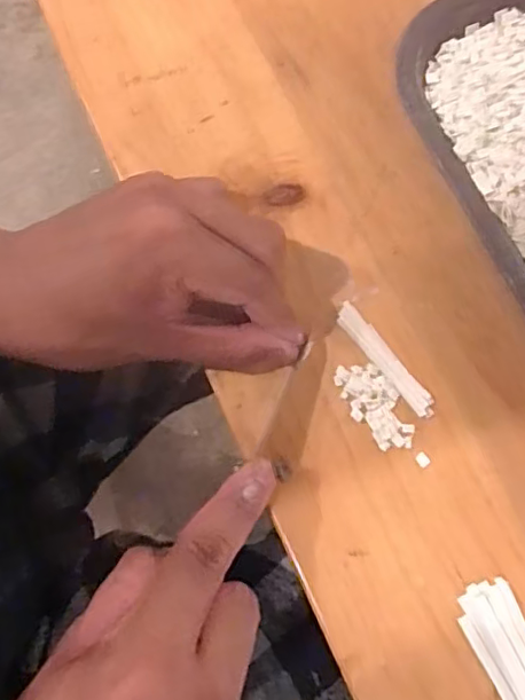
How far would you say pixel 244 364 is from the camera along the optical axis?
0.30 meters

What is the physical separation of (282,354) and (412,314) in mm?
70

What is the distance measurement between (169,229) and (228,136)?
0.369 ft

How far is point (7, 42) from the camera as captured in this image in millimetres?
1186

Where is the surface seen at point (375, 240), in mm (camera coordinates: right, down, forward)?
(57, -57, 319)

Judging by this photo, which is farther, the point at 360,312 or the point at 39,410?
the point at 39,410

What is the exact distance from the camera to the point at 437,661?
287 millimetres

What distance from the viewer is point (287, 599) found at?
0.38 metres

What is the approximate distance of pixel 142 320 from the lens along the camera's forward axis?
26.6cm

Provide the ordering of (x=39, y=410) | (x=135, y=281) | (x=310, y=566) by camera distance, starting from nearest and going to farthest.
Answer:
(x=135, y=281), (x=310, y=566), (x=39, y=410)

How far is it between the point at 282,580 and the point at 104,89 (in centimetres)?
29.3

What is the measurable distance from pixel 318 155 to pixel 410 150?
0.05 metres

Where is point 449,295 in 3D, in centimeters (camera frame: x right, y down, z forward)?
(9.3, -2.9, 31.8)

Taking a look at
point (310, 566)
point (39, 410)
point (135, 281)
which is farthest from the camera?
point (39, 410)

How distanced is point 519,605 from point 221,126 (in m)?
0.27

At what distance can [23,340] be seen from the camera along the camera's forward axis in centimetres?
27.1

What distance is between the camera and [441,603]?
0.953ft

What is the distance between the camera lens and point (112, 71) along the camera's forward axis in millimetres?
334

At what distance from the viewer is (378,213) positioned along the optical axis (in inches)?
12.65

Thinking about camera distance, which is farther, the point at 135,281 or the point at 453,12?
the point at 453,12

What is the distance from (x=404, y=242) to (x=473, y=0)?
5.47 inches

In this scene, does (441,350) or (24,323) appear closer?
(24,323)

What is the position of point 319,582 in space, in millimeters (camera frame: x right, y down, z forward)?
(25, 98, 294)
